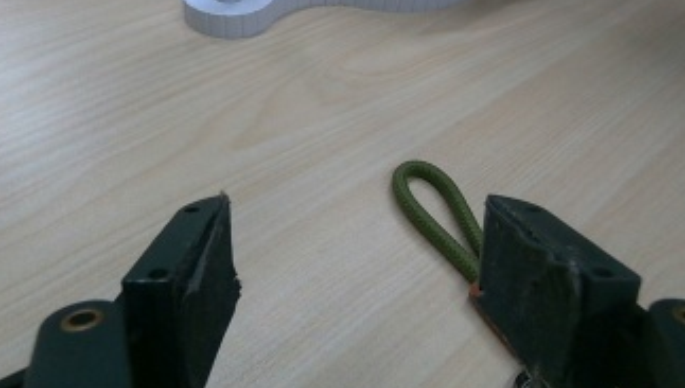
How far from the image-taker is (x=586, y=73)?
295 mm

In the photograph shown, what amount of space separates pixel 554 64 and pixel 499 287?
0.250m

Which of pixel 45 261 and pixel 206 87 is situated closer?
pixel 45 261

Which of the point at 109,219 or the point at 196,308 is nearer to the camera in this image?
the point at 196,308

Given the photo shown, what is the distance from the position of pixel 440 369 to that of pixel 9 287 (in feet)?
0.523

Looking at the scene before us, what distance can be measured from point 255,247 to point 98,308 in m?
0.119

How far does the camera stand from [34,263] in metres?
0.169

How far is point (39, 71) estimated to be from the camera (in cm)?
23.6

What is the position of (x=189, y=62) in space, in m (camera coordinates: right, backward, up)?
(-0.086, -0.255, 0.074)

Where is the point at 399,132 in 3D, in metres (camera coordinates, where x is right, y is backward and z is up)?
(0.029, -0.240, 0.032)

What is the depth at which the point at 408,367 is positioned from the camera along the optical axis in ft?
0.538

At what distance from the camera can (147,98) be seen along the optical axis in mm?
233

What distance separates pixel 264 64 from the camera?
0.262 metres

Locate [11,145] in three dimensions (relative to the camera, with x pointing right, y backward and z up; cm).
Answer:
(-15.2, -20.3, 2.2)

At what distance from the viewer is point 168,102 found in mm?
233

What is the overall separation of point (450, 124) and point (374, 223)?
8.2cm

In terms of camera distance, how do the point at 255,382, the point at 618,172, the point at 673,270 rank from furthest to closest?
the point at 618,172 → the point at 673,270 → the point at 255,382

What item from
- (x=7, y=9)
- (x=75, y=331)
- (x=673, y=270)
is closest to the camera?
(x=75, y=331)

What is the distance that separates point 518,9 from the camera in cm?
33.7

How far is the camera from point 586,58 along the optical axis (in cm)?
30.6

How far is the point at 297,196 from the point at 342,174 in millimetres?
25

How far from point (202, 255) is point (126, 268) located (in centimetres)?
11.1
